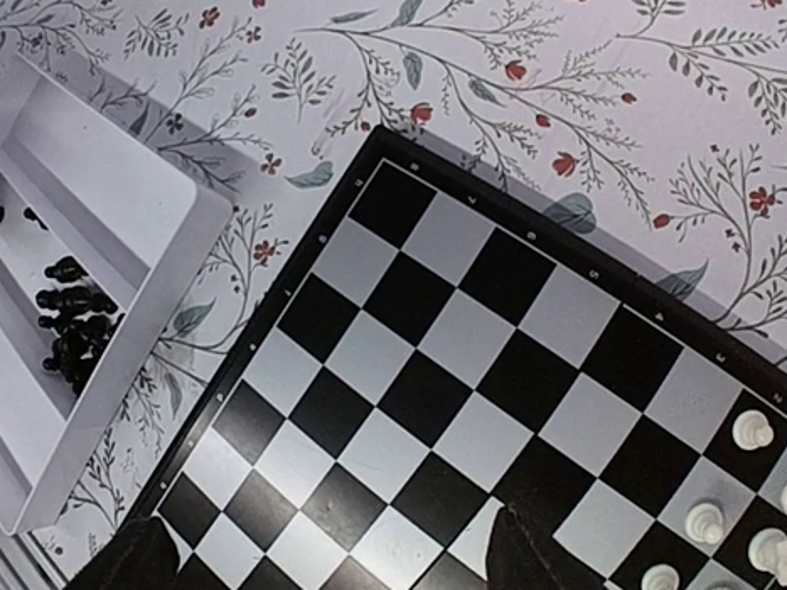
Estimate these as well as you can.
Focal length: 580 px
gripper line-up move for the flowered table cover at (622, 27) - 151 mm to the right, 84 mm up
the chessboard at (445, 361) ahead of fingertips along the approach axis - 133 mm
the white shallow tray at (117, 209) lateral offset relative to the gripper - 132 mm to the left
the white shallow tray along-axis distance ahead of gripper - 276 mm
L/R of the chessboard w.r.t. gripper - right
remaining stroke from the gripper tips to the flowered table cover - 207 mm
